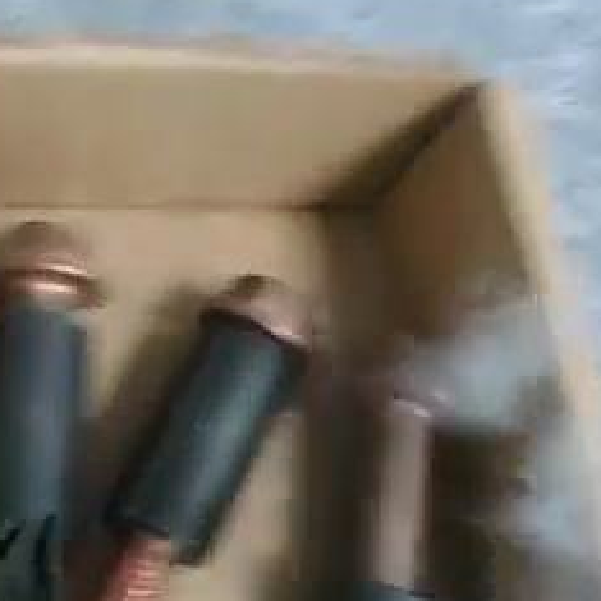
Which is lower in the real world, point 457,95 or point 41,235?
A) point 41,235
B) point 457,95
A)
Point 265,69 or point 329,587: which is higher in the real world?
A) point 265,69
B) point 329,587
A)
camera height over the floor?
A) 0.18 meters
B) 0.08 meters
A)
